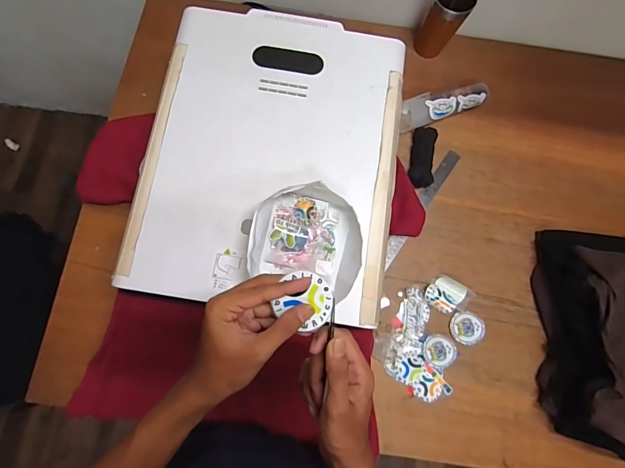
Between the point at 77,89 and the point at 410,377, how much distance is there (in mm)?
1765

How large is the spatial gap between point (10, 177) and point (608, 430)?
2.00 metres

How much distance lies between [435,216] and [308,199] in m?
0.33

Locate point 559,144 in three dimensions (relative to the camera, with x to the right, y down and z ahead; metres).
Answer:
(0.548, -0.202, 0.884)

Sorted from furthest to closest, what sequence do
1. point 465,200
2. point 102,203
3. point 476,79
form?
point 476,79 → point 465,200 → point 102,203

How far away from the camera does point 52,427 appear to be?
129.4cm

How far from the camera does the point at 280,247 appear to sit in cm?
57.0

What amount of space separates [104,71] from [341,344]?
5.948 feet

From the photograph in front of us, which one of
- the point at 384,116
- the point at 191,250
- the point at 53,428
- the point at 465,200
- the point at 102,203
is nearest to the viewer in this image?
the point at 191,250

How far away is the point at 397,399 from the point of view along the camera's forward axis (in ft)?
2.36

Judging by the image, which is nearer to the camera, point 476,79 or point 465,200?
point 465,200

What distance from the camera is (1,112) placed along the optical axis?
158.6 centimetres

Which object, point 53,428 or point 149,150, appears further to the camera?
point 53,428

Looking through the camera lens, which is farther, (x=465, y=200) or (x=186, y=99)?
(x=465, y=200)

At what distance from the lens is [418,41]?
87.4 centimetres

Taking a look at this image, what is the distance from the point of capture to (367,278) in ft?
1.94

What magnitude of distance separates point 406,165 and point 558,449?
1.926ft

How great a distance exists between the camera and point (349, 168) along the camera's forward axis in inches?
24.18

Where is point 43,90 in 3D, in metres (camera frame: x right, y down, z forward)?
(-1.186, -0.635, 1.569)

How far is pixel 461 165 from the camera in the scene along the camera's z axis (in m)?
0.84

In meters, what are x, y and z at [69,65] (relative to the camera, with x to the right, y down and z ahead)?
(-1.053, -0.730, 1.544)

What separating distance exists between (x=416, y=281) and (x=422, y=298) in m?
0.03

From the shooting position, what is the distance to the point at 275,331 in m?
0.36
